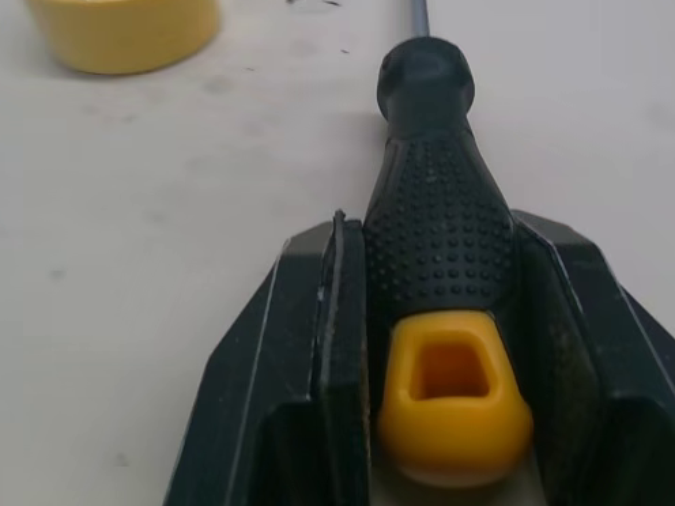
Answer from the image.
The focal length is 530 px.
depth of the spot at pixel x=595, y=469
approx. 0.061 m
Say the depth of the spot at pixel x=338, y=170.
approx. 0.124 m
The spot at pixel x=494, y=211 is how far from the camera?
approx. 0.083 m
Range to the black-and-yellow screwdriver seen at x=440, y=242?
approx. 0.080 m
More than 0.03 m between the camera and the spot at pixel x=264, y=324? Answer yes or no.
yes
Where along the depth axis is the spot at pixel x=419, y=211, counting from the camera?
approx. 0.084 m
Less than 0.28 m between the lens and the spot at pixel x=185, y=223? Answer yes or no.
yes
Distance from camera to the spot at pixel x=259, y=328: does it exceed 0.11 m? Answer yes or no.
no
